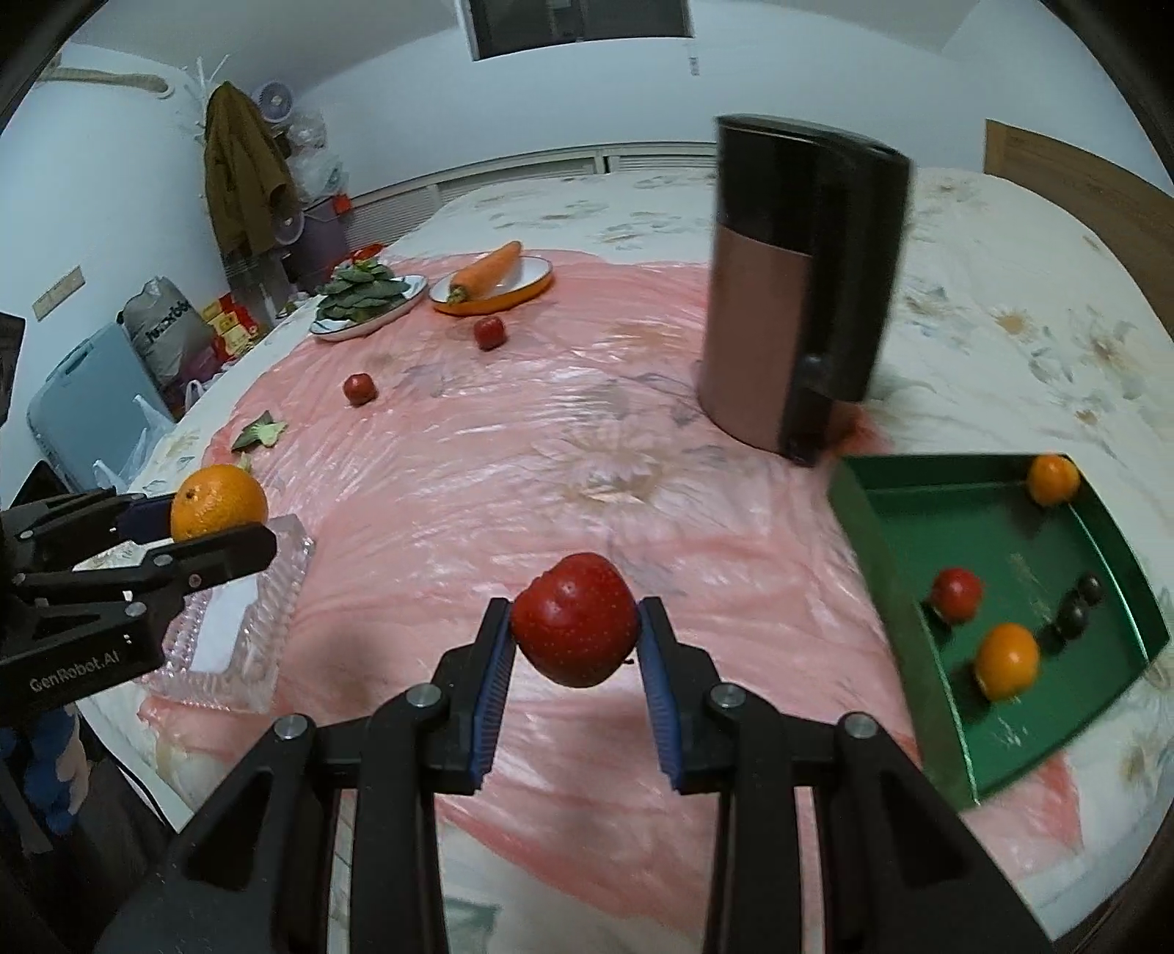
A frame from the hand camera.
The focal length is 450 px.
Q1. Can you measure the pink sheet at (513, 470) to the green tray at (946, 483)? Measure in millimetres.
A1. That's roughly 327 millimetres.

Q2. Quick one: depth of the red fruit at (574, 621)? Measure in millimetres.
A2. That's 98 millimetres.

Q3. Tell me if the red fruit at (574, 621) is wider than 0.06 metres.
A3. no

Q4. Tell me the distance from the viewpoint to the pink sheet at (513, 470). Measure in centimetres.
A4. Roughly 31.0 centimetres from the viewpoint.

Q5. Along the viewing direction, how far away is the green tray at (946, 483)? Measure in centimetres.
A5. The depth is 25.4 centimetres.

